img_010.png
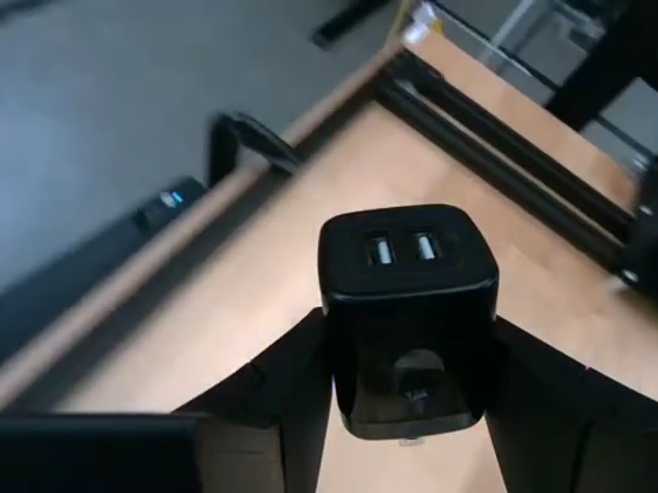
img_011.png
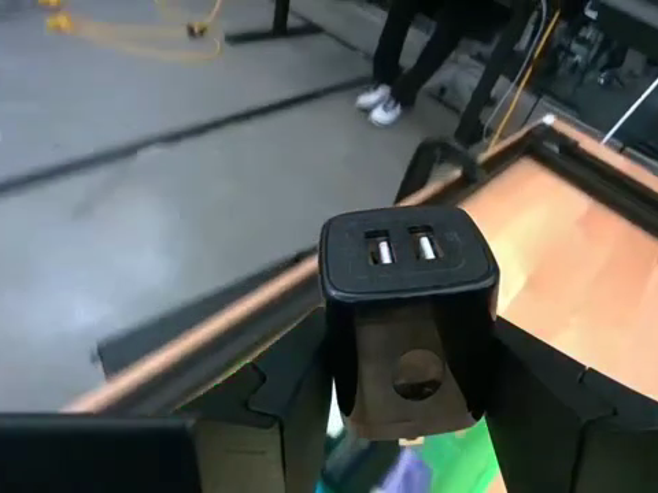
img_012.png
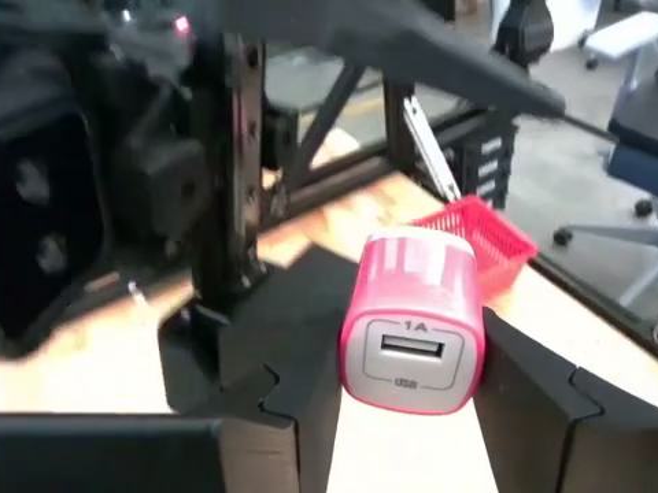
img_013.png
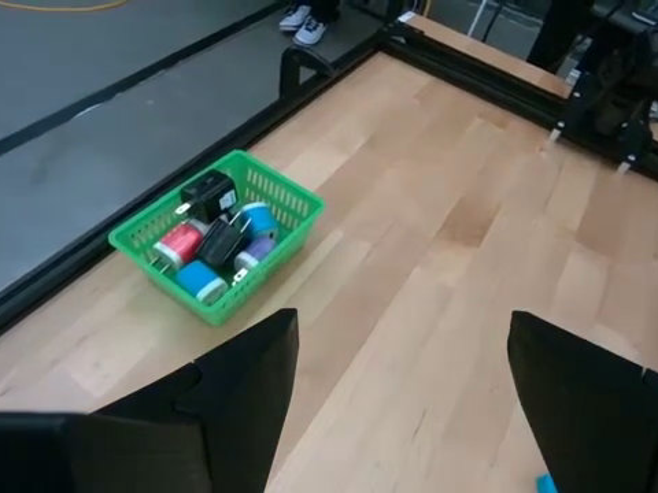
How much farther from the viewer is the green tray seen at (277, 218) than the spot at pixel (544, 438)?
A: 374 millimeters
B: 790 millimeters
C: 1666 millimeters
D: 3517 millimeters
A: 374 millimeters
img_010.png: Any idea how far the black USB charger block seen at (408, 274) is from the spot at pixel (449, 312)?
10 millimeters
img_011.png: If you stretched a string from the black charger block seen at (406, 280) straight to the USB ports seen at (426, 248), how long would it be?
10 millimeters
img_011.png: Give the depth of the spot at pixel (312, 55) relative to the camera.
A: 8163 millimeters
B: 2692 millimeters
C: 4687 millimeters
B: 2692 millimeters
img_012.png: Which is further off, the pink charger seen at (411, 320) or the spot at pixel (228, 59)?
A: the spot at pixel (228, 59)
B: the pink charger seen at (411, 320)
A: the spot at pixel (228, 59)
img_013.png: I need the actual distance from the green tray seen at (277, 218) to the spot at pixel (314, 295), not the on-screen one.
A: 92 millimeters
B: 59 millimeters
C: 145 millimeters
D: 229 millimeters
A: 92 millimeters
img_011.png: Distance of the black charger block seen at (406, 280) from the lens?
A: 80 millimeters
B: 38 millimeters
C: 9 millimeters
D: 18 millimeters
A: 80 millimeters
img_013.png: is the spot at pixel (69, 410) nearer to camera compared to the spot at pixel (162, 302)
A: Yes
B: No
A: Yes
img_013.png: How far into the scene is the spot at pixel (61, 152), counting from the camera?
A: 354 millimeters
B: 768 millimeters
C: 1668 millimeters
C: 1668 millimeters
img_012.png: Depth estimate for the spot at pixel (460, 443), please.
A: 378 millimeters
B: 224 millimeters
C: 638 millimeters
A: 378 millimeters
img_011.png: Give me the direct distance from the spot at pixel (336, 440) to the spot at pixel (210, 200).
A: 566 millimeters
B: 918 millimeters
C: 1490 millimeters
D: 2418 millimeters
C: 1490 millimeters
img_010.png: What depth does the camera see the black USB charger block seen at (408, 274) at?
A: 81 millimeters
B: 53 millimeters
A: 81 millimeters
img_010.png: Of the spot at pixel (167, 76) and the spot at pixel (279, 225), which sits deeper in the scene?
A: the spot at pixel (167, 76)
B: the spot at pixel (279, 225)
A: the spot at pixel (167, 76)
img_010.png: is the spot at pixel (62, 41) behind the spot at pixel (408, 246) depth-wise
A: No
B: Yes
B: Yes
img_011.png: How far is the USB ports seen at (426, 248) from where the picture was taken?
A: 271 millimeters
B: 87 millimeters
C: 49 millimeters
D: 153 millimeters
B: 87 millimeters
